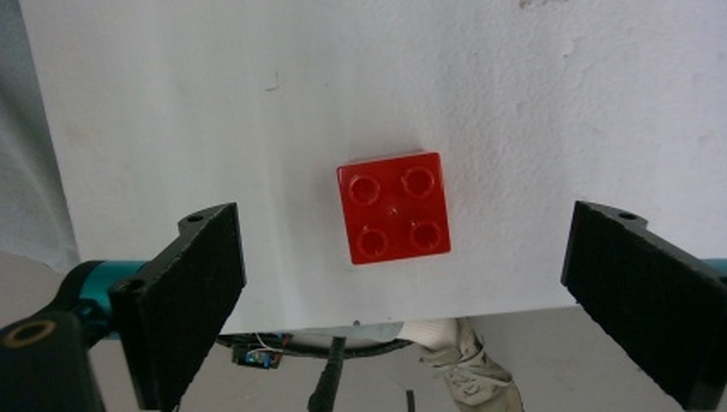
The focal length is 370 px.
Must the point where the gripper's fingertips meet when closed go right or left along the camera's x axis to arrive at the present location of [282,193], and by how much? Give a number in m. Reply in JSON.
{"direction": "left", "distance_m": 0.042}

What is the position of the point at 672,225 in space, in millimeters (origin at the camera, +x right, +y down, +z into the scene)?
(129, 8, 154)

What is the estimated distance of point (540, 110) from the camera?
0.15m

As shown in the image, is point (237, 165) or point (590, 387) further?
point (590, 387)

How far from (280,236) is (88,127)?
0.09 m

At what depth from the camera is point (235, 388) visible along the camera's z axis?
2.785 feet

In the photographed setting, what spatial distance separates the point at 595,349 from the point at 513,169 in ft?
2.55

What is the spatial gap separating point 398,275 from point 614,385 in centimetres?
84.5

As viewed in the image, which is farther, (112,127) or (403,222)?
(112,127)

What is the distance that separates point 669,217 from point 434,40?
12.2cm

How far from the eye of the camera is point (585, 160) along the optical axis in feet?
0.49

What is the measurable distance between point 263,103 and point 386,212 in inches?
2.90

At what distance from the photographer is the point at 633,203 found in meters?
0.15

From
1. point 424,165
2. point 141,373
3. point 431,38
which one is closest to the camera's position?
point 141,373

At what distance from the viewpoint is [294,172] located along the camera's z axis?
15.3 centimetres

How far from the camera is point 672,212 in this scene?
15.3 centimetres

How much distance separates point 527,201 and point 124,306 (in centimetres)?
14.3

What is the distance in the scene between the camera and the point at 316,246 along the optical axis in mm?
158

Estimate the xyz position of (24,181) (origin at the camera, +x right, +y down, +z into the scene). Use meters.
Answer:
(-0.206, -0.015, 0.226)

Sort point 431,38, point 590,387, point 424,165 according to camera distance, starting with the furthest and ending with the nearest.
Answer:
1. point 590,387
2. point 431,38
3. point 424,165

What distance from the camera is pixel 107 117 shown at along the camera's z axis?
5.98 inches

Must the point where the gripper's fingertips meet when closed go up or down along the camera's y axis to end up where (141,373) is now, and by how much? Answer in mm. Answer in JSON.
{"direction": "down", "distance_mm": 23}

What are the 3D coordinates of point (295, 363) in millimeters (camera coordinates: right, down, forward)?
(-149, 350, 826)

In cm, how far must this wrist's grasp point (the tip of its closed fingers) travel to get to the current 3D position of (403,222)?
0.4

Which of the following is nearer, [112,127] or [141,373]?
[141,373]

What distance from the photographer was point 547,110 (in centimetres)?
14.8

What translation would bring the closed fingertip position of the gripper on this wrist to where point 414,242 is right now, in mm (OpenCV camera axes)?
(7, 5, 1)
